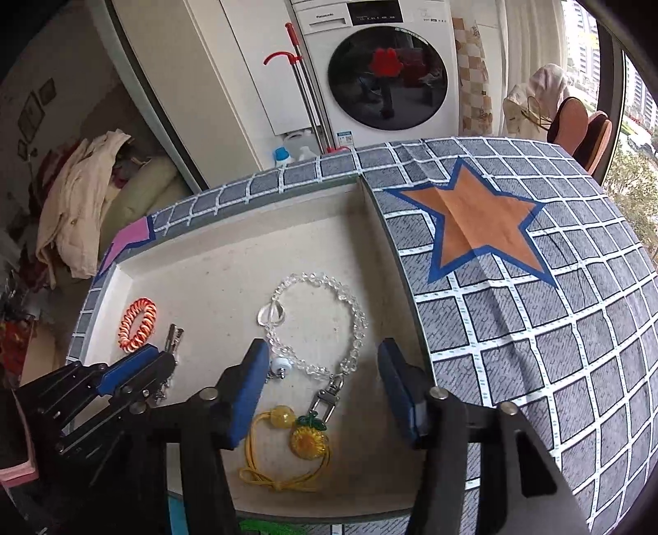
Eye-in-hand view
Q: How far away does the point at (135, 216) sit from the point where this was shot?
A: 653 mm
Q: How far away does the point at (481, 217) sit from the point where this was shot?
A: 175 mm
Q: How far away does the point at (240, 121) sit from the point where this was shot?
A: 718 mm
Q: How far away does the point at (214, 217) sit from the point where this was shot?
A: 208 mm
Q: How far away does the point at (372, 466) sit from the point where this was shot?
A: 102 mm
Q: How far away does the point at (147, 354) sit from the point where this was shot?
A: 143 mm
